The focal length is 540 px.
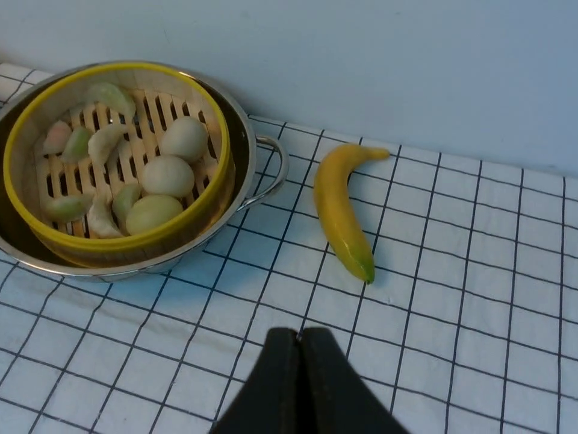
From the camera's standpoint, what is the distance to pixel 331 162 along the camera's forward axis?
60.6 cm

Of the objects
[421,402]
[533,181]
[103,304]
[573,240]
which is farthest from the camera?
[533,181]

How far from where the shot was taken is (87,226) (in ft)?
1.680

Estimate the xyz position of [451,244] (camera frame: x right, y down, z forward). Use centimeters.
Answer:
(17.2, 2.9, 58.3)

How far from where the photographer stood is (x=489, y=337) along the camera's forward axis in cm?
52.2

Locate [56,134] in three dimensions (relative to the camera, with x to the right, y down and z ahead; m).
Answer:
(-0.238, -0.085, 0.560)

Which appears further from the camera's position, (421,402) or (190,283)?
(190,283)

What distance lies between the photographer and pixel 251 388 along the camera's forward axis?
8.9cm

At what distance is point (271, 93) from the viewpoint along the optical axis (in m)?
0.655

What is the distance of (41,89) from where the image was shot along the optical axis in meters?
0.575

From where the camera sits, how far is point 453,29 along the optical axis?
0.531 meters

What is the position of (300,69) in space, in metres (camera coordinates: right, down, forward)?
(0.012, -0.166, 0.615)

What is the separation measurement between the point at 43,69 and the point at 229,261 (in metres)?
0.389

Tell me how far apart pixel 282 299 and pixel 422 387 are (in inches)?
6.04

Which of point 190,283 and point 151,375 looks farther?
point 190,283

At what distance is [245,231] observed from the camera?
23.11 inches

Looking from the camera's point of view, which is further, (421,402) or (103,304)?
(103,304)

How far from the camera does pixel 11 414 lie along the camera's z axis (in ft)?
1.544

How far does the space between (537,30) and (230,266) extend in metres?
0.367

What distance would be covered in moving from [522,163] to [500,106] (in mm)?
93

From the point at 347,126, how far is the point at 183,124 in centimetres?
21.9

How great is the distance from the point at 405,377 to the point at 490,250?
17.5 cm

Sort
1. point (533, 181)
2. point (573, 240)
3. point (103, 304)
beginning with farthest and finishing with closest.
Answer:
1. point (533, 181)
2. point (573, 240)
3. point (103, 304)
